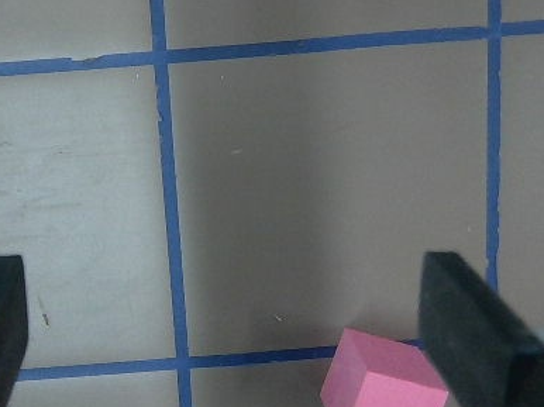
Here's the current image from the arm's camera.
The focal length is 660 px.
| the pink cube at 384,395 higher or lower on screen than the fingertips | Lower |
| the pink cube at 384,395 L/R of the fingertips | Right |
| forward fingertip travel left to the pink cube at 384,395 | 25.3 cm |
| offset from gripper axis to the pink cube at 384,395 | 12.5 cm right and 21.3 cm down |
